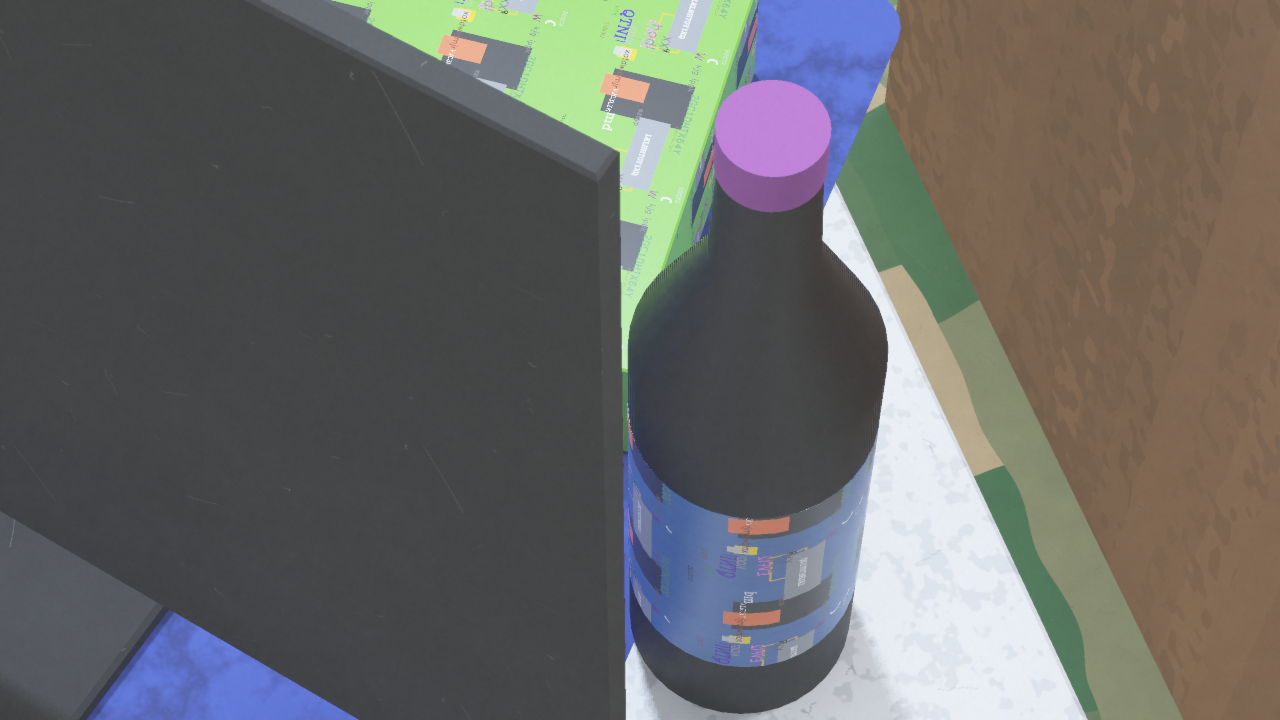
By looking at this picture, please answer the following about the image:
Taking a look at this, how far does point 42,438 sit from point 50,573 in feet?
0.572

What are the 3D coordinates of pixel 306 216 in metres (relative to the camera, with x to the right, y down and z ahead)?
(-0.072, -0.031, 0.652)

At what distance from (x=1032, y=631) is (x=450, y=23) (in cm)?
30.0

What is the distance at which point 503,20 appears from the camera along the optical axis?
1091 mm

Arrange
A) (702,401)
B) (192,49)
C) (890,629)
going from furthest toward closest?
(890,629) > (702,401) > (192,49)

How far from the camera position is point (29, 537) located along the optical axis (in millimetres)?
1045

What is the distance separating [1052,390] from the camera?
1719 millimetres

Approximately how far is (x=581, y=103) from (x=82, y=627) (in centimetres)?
25.2

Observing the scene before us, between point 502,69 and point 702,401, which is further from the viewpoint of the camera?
point 502,69

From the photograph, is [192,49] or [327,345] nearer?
[192,49]

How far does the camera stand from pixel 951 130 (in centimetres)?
175.3

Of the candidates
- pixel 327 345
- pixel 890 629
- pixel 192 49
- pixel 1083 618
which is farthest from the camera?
pixel 1083 618

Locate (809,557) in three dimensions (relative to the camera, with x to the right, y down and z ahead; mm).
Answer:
(52, 60, 926)

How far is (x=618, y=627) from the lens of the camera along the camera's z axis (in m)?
0.757

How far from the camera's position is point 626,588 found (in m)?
1.047

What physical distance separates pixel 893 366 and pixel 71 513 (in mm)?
319

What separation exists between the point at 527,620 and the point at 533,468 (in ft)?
0.298

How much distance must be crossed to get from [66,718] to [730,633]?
0.228 m

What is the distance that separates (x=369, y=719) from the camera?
36.05 inches

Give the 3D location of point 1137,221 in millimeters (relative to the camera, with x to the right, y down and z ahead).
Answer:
(246, -69, 1497)

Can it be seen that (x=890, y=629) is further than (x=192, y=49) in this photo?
Yes

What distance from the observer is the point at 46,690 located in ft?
3.338

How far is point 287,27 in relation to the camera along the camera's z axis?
1.927ft
